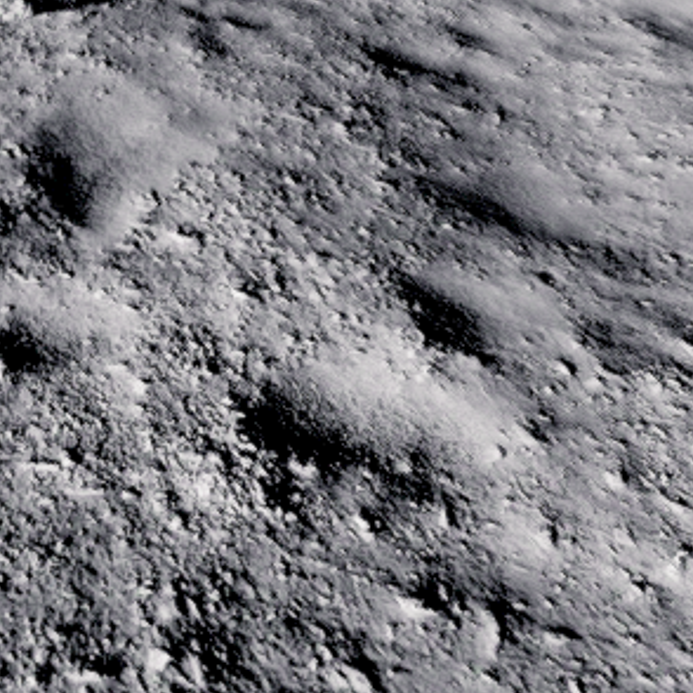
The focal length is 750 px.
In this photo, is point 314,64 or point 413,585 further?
point 314,64

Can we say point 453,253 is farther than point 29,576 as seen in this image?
Yes

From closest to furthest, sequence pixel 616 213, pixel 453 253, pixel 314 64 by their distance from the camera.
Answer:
pixel 453 253
pixel 616 213
pixel 314 64

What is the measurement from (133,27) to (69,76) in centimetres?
105

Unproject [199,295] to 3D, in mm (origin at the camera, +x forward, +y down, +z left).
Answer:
(3779, -251, 752)

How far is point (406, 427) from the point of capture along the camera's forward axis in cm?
323

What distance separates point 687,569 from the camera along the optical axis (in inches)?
111

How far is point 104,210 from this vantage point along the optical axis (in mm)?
4265

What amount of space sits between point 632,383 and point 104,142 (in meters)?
3.44

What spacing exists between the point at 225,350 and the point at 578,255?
2157 mm

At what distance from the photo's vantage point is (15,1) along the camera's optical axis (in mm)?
6059

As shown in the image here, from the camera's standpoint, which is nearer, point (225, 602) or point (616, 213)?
point (225, 602)

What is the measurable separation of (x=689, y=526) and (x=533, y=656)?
0.90 meters

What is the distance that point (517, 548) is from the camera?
2.84m

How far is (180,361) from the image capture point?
3.46m

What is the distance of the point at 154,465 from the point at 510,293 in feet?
6.77

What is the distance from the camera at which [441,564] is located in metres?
2.78

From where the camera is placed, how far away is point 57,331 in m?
3.57

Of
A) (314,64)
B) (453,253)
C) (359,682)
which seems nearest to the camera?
(359,682)

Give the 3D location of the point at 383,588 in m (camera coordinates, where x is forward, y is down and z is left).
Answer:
(2.67, 0.87, -0.12)

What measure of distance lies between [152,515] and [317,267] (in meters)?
1.64

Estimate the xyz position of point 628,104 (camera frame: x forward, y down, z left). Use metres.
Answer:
(6.10, -1.88, -2.18)

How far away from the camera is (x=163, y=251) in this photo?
13.2ft
